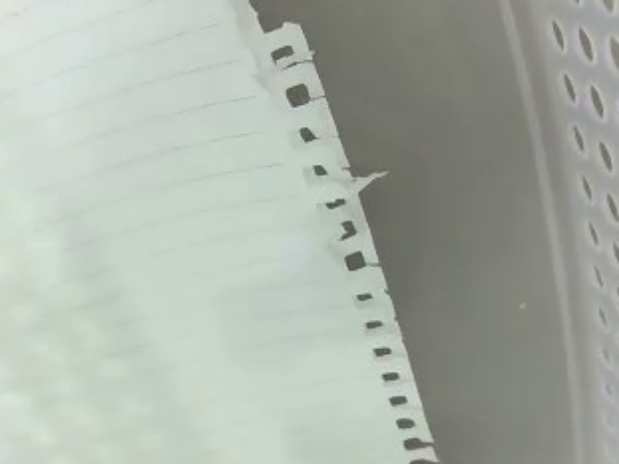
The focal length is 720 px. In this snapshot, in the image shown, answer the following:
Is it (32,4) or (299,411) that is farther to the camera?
(299,411)

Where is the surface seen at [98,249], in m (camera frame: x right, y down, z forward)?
(-0.049, 0.004, 0.162)

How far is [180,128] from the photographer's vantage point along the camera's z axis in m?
0.15

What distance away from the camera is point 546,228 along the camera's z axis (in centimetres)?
17.7

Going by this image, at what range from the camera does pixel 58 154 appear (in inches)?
5.98

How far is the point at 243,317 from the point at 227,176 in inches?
1.43

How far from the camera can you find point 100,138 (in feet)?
0.50

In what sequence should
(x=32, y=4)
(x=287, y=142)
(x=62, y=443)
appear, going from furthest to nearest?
(x=62, y=443) → (x=287, y=142) → (x=32, y=4)

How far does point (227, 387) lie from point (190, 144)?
0.212 feet

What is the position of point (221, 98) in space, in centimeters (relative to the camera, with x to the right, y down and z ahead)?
(-1.8, -2.9, 15.3)

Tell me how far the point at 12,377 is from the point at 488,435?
13.4cm

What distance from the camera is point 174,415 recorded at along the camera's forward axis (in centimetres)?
18.4

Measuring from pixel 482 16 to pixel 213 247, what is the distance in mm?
81

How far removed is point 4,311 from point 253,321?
6.2 centimetres

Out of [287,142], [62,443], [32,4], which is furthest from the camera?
[62,443]

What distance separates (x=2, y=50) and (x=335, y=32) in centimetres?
7.1

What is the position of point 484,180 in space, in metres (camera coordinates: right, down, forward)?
(0.042, -0.013, 0.169)

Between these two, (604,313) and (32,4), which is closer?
(32,4)

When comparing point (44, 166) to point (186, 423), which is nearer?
point (44, 166)

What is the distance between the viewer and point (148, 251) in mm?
164

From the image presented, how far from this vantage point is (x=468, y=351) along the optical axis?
7.40 inches

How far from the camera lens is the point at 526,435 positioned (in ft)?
0.67

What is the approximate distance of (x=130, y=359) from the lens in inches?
6.88
